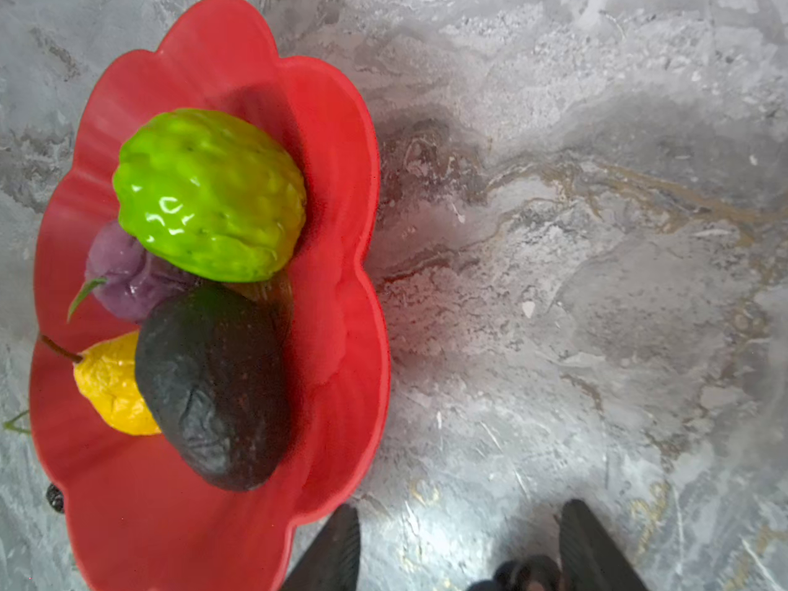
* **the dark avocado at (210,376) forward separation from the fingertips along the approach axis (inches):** 3
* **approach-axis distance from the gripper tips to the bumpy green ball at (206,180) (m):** 0.10
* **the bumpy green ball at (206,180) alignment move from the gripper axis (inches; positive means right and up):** -4, 2
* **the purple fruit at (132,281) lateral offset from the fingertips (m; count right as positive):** -0.15
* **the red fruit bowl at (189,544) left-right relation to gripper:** left
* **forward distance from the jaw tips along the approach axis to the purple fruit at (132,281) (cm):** 12
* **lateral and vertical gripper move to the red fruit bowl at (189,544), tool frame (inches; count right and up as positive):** -5, -4
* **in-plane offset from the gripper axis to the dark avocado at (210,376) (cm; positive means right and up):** -10, -2
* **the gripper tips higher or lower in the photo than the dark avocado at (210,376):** lower
